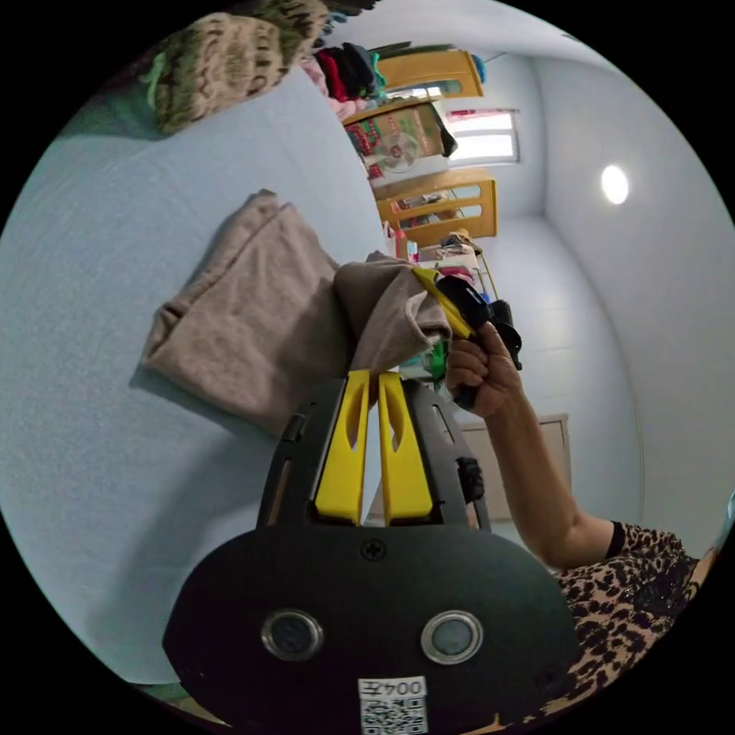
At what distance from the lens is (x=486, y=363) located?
242 mm

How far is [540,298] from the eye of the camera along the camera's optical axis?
225.6 centimetres

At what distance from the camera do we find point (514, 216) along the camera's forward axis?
2.74 m

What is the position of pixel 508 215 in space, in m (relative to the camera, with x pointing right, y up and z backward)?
(2.306, 2.557, -2.743)

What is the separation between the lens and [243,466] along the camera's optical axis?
18.8cm

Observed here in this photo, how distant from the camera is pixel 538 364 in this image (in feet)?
6.73

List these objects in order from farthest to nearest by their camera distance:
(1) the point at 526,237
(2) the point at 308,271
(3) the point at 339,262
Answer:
(1) the point at 526,237 → (3) the point at 339,262 → (2) the point at 308,271

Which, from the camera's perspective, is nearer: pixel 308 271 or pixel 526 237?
pixel 308 271

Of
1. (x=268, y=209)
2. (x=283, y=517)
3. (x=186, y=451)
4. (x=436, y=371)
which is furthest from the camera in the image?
(x=436, y=371)

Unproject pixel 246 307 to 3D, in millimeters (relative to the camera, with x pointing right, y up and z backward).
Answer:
(-132, 66, -218)

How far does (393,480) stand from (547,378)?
8.947 ft

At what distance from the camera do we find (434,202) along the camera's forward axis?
289.0 cm

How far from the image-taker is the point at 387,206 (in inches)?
107.92

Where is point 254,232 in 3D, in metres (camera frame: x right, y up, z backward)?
(-0.138, 0.165, -0.222)

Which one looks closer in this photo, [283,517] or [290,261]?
[283,517]

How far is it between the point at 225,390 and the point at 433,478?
0.20 m

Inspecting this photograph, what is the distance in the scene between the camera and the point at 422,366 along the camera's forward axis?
6.481 feet

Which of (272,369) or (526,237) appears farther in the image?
(526,237)

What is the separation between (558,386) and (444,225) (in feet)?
8.94

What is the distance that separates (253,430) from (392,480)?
0.633 feet

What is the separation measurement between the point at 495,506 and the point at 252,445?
7.516ft

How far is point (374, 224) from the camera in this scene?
74.9 centimetres

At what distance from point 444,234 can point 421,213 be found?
1.582 feet
